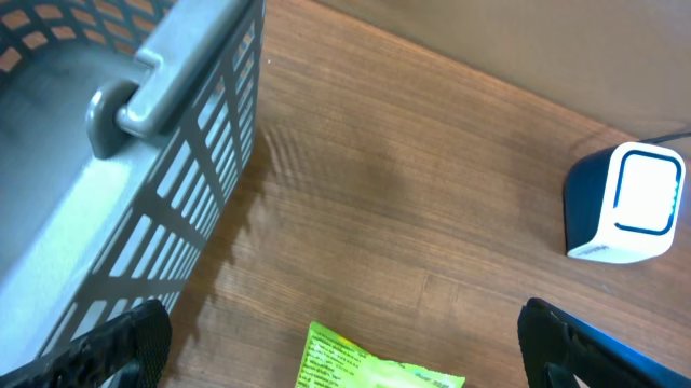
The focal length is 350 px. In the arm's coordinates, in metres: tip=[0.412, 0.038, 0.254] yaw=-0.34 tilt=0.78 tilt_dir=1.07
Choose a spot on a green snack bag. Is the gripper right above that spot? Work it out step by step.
Green snack bag: pixel (337, 366)
Going straight down, the gripper lands at: (302, 310)
Error right in the picture ≈ 0.031 m
Error up in the picture ≈ -0.048 m
Picture right, in the arm's axes = (cos(yaw), sin(yaw)) = (cos(-0.34), sin(-0.34)) = (0.943, -0.333)
Picture up, in the arm's axes = (-sin(yaw), cos(yaw)) = (0.333, 0.943)
Move = error right × picture right + error up × picture up = 0.031 × (0.943, -0.333) + (-0.048) × (0.333, 0.943) = (0.013, -0.056) m
Goal = tip + move = (0.412, 0.038) + (0.013, -0.056) = (0.425, -0.018) m
Distance to move = √(0.013² + (-0.056)²) = 0.057 m
Lined up (within 0.02 m)? 0.057 ≥ 0.02, so no
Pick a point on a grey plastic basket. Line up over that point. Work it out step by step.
Grey plastic basket: pixel (127, 104)
Going straight down, the gripper lands at: (302, 310)
Error right in the picture ≈ -0.073 m
Error up in the picture ≈ 0.068 m
Picture right, in the arm's axes = (cos(yaw), sin(yaw)) = (cos(-0.34), sin(-0.34)) = (0.943, -0.333)
Picture up, in the arm's axes = (-sin(yaw), cos(yaw)) = (0.333, 0.943)
Move = error right × picture right + error up × picture up = -0.073 × (0.943, -0.333) + 0.068 × (0.333, 0.943) = (-0.046, 0.088) m
Goal = tip + move = (0.412, 0.038) + (-0.046, 0.088) = (0.366, 0.126) m
Distance to move = √((-0.046)² + 0.088²) = 0.099 m
Lined up before the move (within 0.02 m)? 0.099 ≥ 0.02, so no
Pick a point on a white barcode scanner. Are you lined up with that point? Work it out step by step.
White barcode scanner: pixel (624, 181)
Going straight down, the gripper lands at: (302, 310)
Error right in the picture ≈ 0.320 m
Error up in the picture ≈ 0.128 m
Picture right, in the arm's axes = (cos(yaw), sin(yaw)) = (cos(-0.34), sin(-0.34)) = (0.943, -0.333)
Picture up, in the arm's axes = (-sin(yaw), cos(yaw)) = (0.333, 0.943)
Move = error right × picture right + error up × picture up = 0.320 × (0.943, -0.333) + 0.128 × (0.333, 0.943) = (0.344, 0.014) m
Goal = tip + move = (0.412, 0.038) + (0.344, 0.014) = (0.756, 0.052) m
Distance to move = √(0.344² + 0.014²) = 0.344 m
Lined up (within 0.02 m)? 0.344 ≥ 0.02, so no
